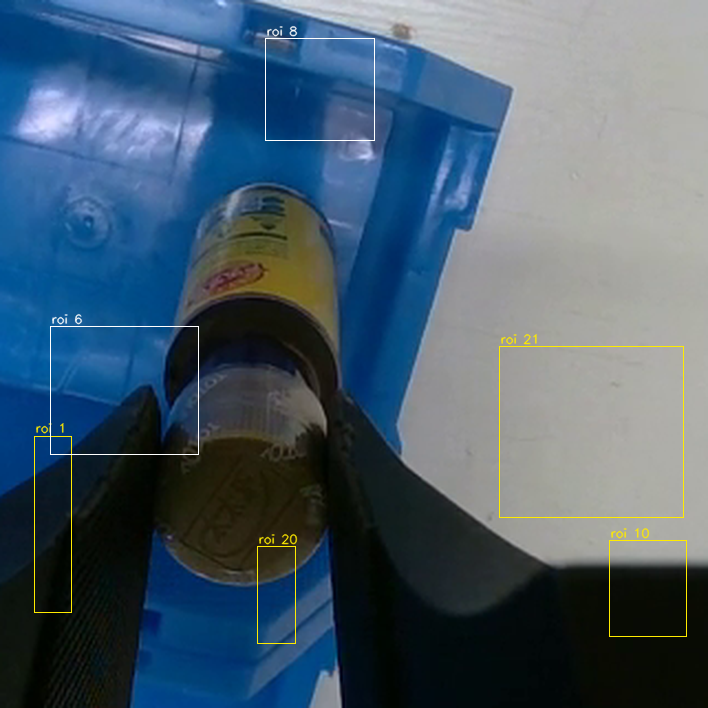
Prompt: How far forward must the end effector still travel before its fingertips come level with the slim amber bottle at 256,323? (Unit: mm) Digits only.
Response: 22

